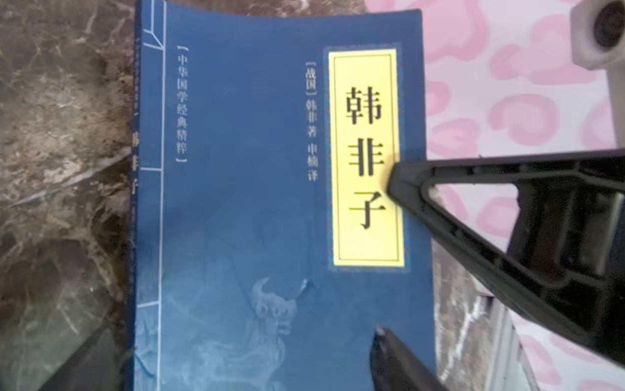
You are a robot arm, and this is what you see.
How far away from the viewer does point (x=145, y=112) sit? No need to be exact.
The camera sees point (x=145, y=112) at a depth of 5 in.
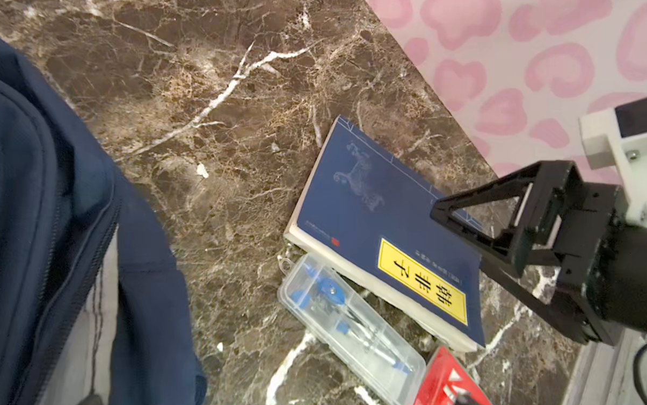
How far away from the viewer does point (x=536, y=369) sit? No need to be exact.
The camera sees point (x=536, y=369) at a depth of 15 in.
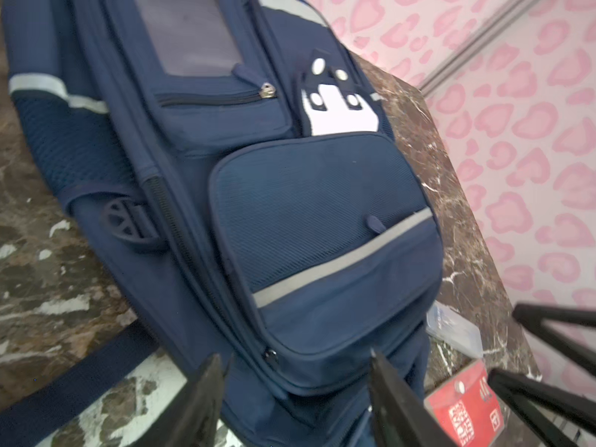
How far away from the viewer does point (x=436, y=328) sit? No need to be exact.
The camera sees point (x=436, y=328) at a depth of 13 in.
